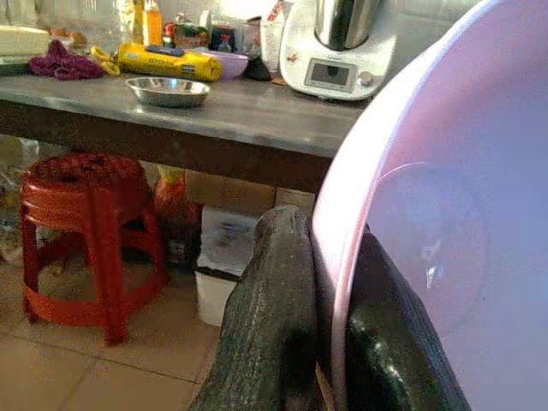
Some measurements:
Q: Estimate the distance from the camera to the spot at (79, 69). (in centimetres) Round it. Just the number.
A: 74
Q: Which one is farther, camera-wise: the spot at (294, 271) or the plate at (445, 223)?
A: plate at (445, 223)
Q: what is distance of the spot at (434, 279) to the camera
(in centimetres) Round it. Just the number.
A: 13
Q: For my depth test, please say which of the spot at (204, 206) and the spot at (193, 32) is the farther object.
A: spot at (204, 206)
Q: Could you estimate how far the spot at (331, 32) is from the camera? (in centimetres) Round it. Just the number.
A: 87
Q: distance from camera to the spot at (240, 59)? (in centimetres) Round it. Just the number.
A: 99
